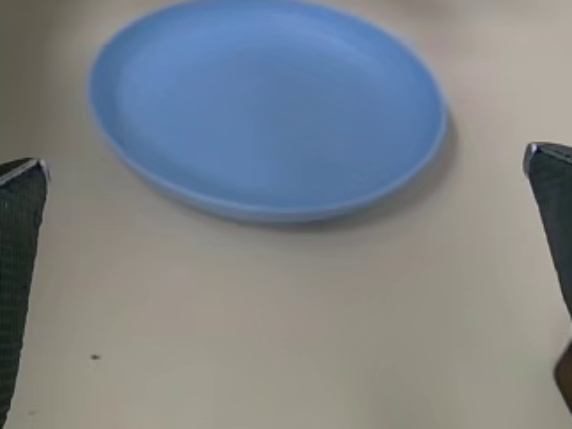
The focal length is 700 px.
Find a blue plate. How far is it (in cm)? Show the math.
Pixel: (268, 103)
Opposite edges: (91, 109), (445, 109)
Size in the image = 445 − 91 = 354 px
Real size ≈ 18.3 cm
Distance = focal length × real size ÷ size in the image = 700 × 18.3 ÷ 354 = 36.2 cm
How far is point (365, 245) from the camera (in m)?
0.31
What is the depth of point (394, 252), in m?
0.31
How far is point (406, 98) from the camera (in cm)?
38.9
